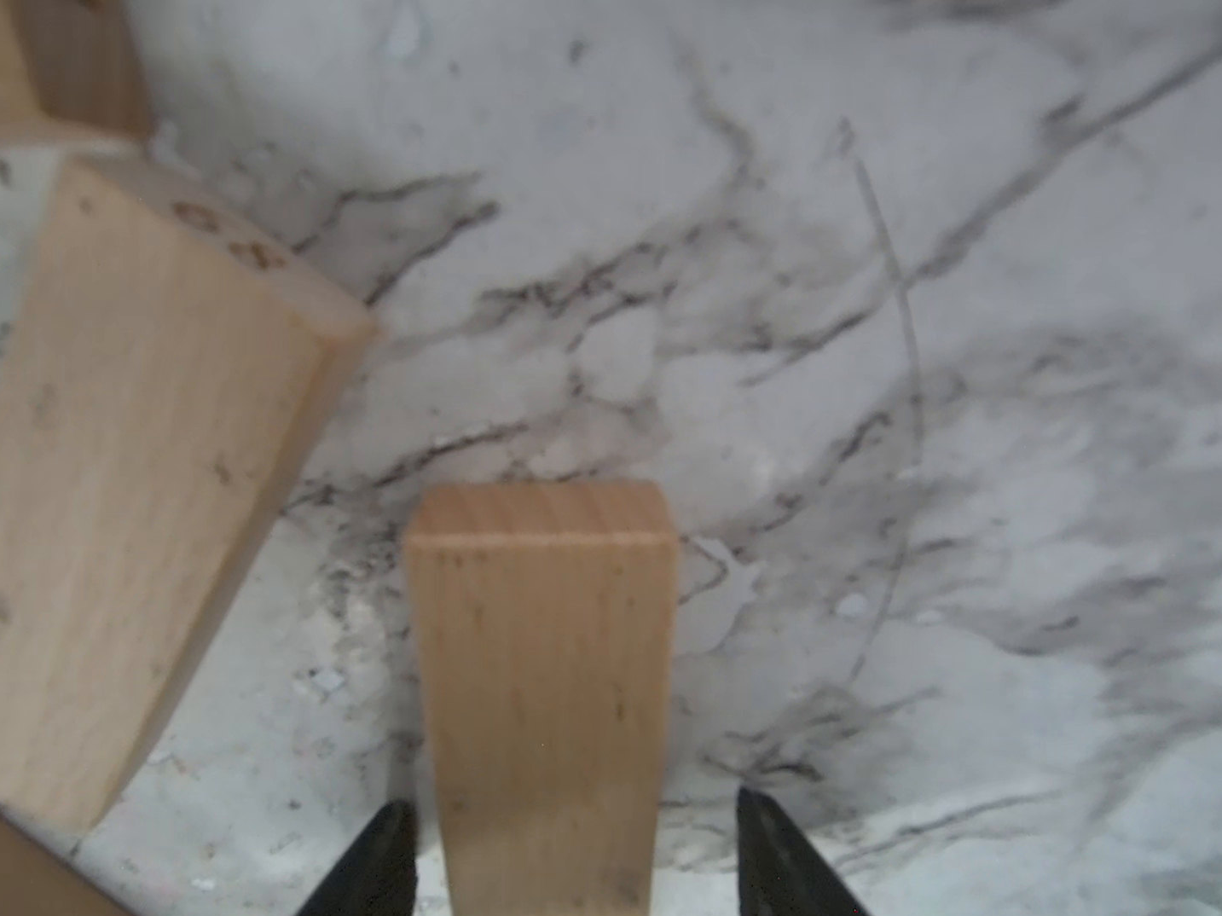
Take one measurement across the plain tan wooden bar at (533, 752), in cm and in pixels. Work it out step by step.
Real size ≈ 2.9 cm
Opposite edges: (431, 752), (663, 752)
Size in pixels = 663 - 431 = 232 px
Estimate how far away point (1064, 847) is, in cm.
10.0
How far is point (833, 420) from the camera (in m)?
0.069
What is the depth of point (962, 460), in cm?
7.1
